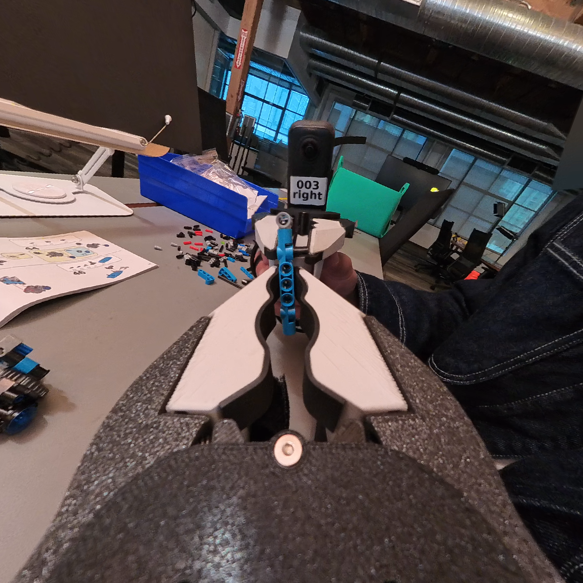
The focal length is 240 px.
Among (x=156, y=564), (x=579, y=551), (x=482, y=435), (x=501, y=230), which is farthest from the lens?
(x=501, y=230)

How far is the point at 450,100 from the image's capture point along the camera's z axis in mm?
4003

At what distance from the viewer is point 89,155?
2863mm

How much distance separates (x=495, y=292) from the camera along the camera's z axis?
0.926 ft

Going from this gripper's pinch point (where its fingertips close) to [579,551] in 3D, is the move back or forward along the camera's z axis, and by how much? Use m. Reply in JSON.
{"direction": "back", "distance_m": 0.020}

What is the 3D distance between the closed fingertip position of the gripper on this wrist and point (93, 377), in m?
0.185

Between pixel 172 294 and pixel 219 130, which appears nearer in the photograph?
pixel 172 294

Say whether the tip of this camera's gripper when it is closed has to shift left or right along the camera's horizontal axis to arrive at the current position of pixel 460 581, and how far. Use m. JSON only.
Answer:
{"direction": "right", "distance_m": 0.025}

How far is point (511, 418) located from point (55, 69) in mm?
642

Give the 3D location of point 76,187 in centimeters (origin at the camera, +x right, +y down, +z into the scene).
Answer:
(-41.2, -20.0, 46.9)

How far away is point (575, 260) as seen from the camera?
218 millimetres

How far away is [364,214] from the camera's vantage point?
138.2 cm

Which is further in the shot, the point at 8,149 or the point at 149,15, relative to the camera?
the point at 8,149

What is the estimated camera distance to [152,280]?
32.9cm

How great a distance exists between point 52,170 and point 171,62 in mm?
2385

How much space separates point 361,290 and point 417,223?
856 mm

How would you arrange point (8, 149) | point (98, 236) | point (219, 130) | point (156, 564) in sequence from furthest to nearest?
point (8, 149) → point (219, 130) → point (98, 236) → point (156, 564)

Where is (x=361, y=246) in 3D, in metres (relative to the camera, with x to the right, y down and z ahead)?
(0.302, -0.195, 1.051)

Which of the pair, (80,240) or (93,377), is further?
(80,240)

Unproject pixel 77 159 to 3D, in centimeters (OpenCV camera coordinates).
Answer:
(-227.7, -140.2, 259.9)

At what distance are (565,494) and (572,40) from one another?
13.280ft

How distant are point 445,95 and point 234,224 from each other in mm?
5234

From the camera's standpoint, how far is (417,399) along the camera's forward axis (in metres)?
0.066

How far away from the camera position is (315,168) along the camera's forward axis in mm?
249

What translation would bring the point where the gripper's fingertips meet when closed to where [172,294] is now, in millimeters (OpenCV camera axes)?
(-156, 18, 168)

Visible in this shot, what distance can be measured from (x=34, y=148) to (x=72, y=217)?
3102 mm

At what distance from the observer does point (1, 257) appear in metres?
0.250
